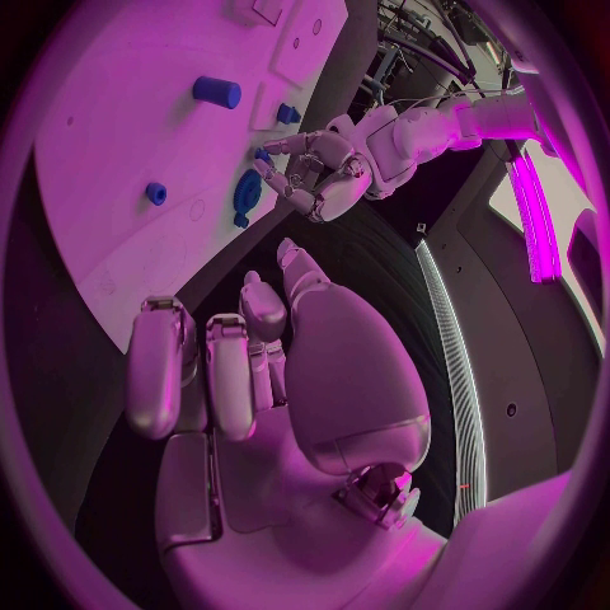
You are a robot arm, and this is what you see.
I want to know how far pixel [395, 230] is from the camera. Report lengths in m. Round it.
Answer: I'd estimate 2.5 metres.
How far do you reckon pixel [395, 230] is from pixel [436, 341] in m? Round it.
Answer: It comes to 1.7 metres.
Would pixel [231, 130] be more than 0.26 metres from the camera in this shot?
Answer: No
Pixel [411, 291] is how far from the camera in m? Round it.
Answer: It's roughly 1.6 metres from the lens.
